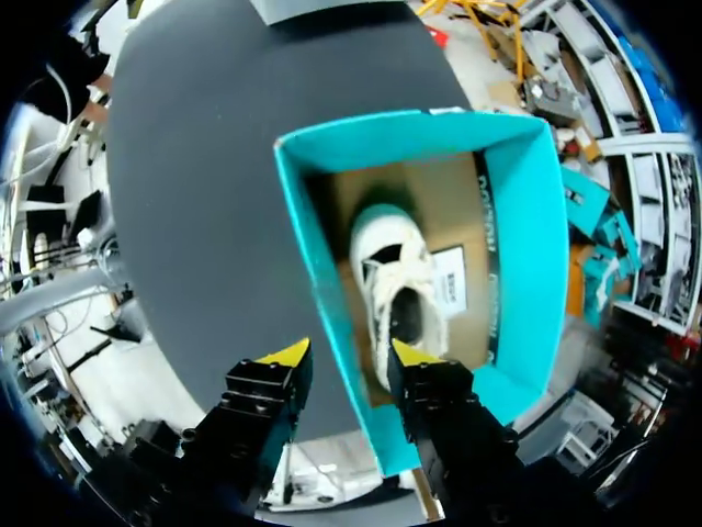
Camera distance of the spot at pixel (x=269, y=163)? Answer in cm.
~28.1 cm.
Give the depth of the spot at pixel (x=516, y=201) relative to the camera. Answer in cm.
~25.2 cm.
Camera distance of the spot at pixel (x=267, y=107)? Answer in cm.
~26.5 cm.
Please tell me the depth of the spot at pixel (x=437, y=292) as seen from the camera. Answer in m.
~0.339 m.
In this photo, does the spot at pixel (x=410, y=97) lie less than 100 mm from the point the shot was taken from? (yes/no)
No.
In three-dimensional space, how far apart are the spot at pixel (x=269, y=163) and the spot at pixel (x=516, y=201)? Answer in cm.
~34.0 cm.
